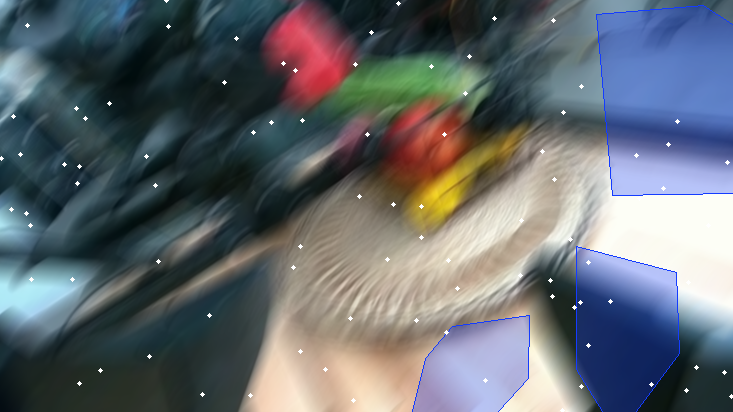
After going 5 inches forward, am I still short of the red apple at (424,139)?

yes

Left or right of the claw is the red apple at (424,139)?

right

